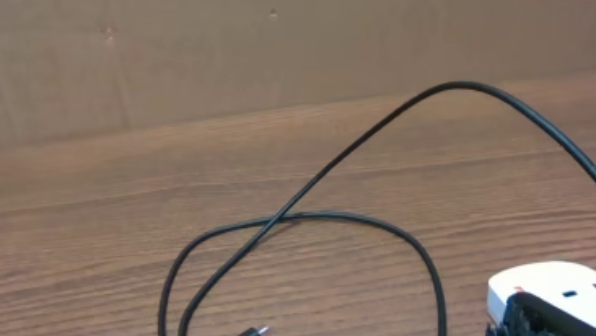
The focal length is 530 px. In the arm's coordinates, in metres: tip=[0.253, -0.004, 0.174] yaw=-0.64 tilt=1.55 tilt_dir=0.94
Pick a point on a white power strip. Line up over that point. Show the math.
White power strip: at (564, 282)
Going straight down, the gripper lands: below the picture
Error right in the picture ~ 0.156 m
Error up in the picture ~ 0.159 m
Picture right, in the arm's axes = (cos(yaw), sin(yaw)) = (cos(-0.64), sin(-0.64)) = (0.802, -0.597)
Picture up, in the arm's axes = (-sin(yaw), cos(yaw)) = (0.597, 0.802)
Move = error right * picture right + error up * picture up = 0.156 * (0.802, -0.597) + 0.159 * (0.597, 0.802) = (0.220, 0.034) m
Goal = tip + move = (0.253, -0.004) + (0.220, 0.034) = (0.473, 0.030) m
Distance to move = sqrt(0.220**2 + 0.034**2) = 0.223 m
Lined up to begin with (within 0.02 m)? 0.223 >= 0.02, so no
